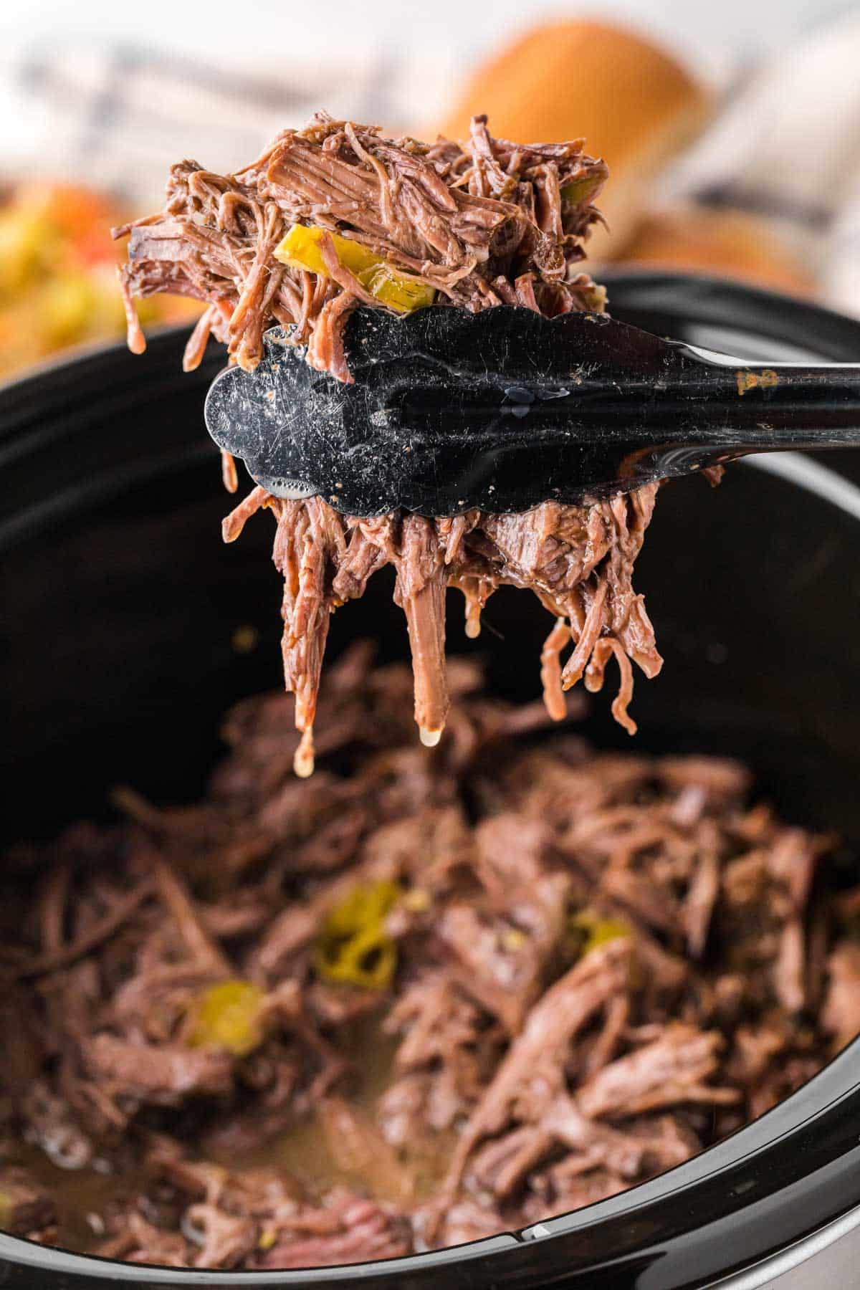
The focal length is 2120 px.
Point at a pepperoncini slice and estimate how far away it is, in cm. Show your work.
Pixel: (356, 264)
Edges: (284, 238), (432, 301)
Apparent size = sqrt((432 - 284)^2 + (301 - 238)^2) = 161 px
Actual size ≈ 3.4 cm
Depth = focal length * actual size / apparent size = 2120 * 3.4 / 161 = 44.8 cm
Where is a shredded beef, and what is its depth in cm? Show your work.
Pixel: (471, 267)
Edges: (306, 128), (553, 716)
Apparent size = sqrt((553 - 306)^2 + (716 - 128)^2) = 638 px
Actual size ≈ 13.6 cm
Depth = focal length * actual size / apparent size = 2120 * 13.6 / 638 = 45.2 cm
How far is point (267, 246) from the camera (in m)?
0.43
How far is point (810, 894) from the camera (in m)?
0.59
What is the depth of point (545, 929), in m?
0.58
